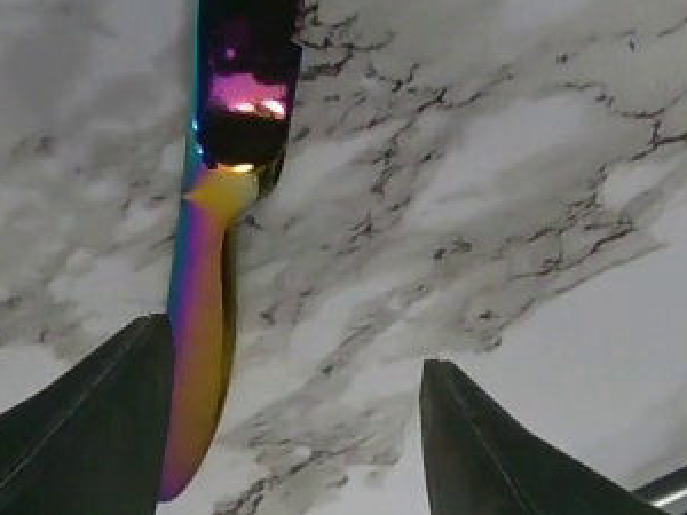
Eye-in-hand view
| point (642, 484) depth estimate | 244 mm. |
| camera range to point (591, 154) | 180 mm. |
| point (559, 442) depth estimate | 233 mm. |
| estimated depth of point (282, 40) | 161 mm. |
